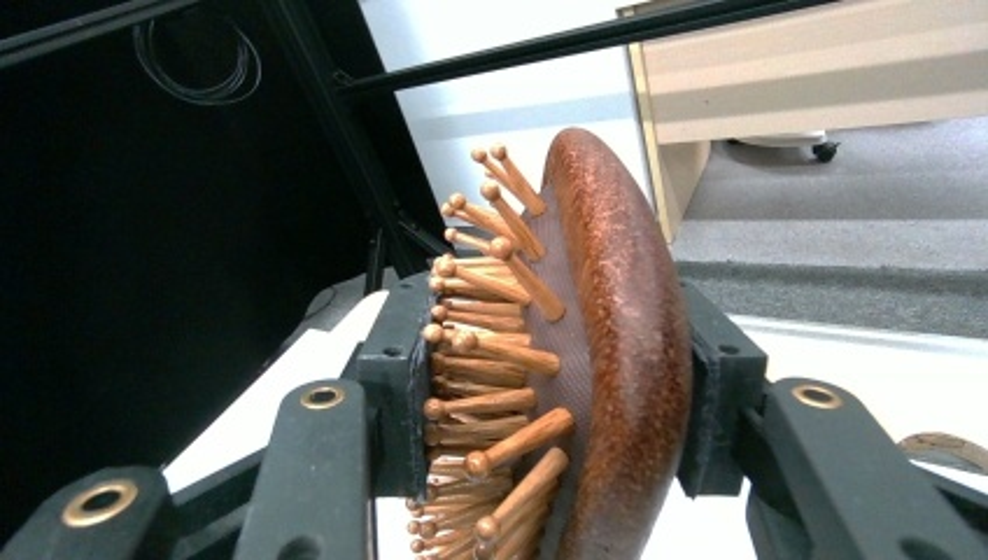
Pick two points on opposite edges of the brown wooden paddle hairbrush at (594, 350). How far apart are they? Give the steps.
Real span ~ 4.2 cm
Endpoints: (425, 336), (687, 358)
Span in pixels = sqrt((687 - 425)**2 + (358 - 336)**2) = 263 px
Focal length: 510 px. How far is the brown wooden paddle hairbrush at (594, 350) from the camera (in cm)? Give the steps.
Depth = focal length * real span / span in pixels = 510 * 4.2 / 263 = 8.1 cm
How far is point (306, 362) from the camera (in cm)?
52.3
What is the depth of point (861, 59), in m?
1.01
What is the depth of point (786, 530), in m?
0.07
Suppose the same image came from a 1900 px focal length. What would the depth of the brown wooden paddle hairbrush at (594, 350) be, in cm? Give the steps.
Depth = focal length * real span / span in pixels = 1900 * 4.2 / 263 = 30.3 cm
